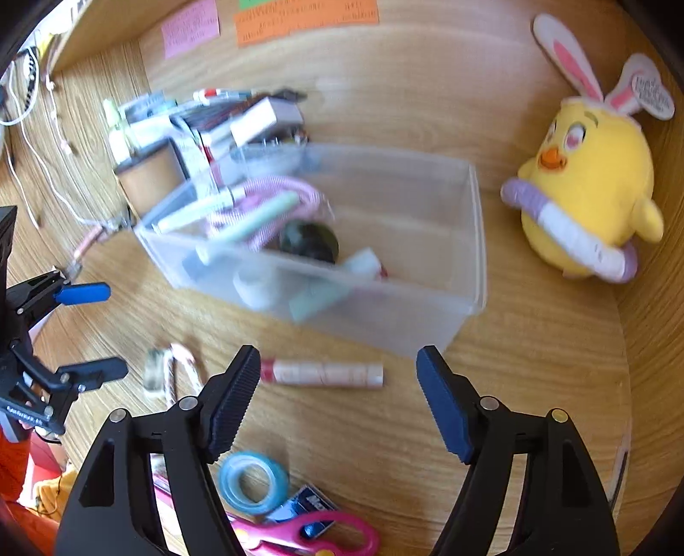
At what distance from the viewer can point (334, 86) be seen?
0.272 meters

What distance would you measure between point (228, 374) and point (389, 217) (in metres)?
0.228

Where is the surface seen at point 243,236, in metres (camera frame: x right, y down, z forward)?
(-0.071, -0.036, 0.190)

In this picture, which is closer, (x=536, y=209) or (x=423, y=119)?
(x=536, y=209)

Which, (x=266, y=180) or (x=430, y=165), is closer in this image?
(x=430, y=165)

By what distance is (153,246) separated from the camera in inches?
7.16

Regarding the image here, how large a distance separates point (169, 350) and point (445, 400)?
196 millimetres

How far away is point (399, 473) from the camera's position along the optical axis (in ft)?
0.395

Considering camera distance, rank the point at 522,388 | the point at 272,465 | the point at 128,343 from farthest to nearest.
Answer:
the point at 128,343 → the point at 522,388 → the point at 272,465

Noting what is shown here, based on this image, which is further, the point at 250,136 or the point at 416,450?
the point at 250,136

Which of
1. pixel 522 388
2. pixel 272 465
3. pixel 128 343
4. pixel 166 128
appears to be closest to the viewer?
pixel 272 465

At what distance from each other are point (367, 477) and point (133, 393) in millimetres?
193

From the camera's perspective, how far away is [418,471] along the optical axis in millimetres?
120

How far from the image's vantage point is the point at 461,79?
209 millimetres

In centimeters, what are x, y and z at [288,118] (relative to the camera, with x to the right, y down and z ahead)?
(-6.3, -21.2, 28.8)

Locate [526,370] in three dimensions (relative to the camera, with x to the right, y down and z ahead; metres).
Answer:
(0.136, 0.062, 0.147)

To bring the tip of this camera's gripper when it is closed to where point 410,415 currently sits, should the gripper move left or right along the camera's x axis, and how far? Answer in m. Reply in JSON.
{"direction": "right", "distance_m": 0.043}

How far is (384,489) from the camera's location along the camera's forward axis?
0.377 feet

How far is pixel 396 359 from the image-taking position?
0.169 meters

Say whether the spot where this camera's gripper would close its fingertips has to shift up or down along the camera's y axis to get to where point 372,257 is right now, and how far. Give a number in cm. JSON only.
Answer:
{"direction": "up", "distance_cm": 5.5}

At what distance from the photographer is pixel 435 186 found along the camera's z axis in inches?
8.76

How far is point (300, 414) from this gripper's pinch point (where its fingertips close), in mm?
55

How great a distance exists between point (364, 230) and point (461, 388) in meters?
0.199

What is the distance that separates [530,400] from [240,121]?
412 millimetres

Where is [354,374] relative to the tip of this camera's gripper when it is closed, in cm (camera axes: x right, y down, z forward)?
(1.0, 2.1, 3.1)

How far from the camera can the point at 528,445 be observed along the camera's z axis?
5.4 cm

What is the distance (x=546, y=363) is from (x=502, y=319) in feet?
0.172
